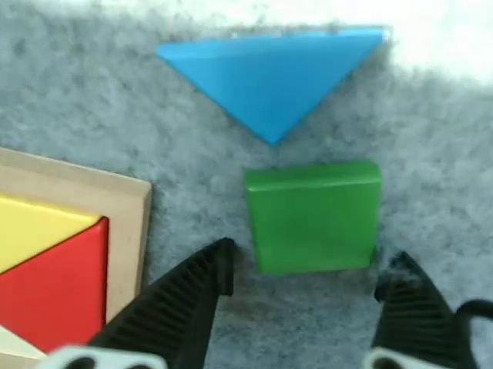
Say the depth of the red triangle near <54, 294>. Measure in mm. Digits only.
Answer:
121
Looking at the picture, what's the actual width of the green square in mm? Digits only.
Answer:
35
hey which is further back, the light blue triangle near <267, 80> or the yellow triangle near <33, 227>
Answer:
yellow triangle
